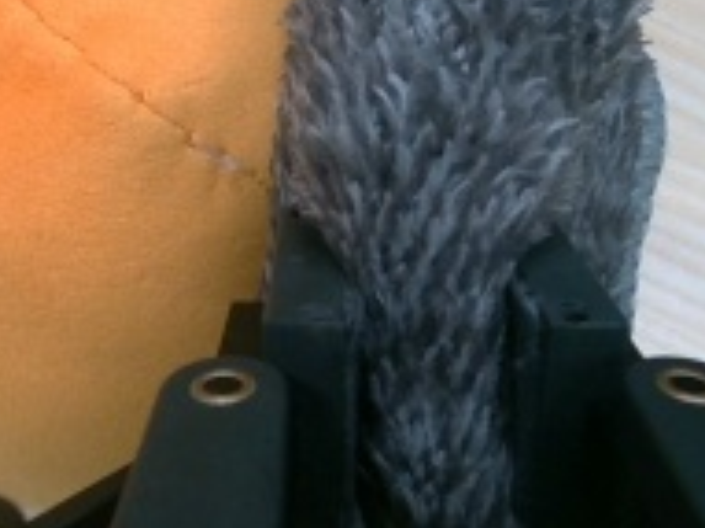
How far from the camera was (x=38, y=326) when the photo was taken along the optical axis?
0.09 meters

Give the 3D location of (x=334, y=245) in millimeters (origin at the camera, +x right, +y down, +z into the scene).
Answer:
(-2, -2, 82)

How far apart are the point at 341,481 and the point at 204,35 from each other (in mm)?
53

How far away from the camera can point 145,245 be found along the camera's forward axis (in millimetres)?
94

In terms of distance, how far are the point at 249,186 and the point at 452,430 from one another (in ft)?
0.12

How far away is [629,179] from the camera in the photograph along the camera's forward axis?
0.359 feet

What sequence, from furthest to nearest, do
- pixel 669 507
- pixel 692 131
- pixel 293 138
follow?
pixel 692 131 → pixel 293 138 → pixel 669 507

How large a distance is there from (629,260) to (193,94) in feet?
0.21

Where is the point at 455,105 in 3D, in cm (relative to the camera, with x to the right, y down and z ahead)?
(1.0, -1.6, 7.9)

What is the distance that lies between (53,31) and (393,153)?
0.137 ft

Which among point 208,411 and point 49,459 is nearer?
point 208,411

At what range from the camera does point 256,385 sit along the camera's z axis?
7.0 centimetres

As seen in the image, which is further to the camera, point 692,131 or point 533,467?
point 692,131

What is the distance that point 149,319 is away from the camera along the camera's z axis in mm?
97

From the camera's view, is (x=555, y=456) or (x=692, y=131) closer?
(x=555, y=456)

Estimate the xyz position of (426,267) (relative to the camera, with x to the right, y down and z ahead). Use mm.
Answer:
(7, 0, 79)

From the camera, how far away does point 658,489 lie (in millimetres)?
62

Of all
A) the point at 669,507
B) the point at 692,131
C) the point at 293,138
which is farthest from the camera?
the point at 692,131

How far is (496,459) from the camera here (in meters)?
0.08

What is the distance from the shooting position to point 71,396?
98mm

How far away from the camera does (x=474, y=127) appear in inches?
3.13

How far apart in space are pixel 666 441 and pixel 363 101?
0.04 meters

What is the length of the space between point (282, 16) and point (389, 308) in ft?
0.12
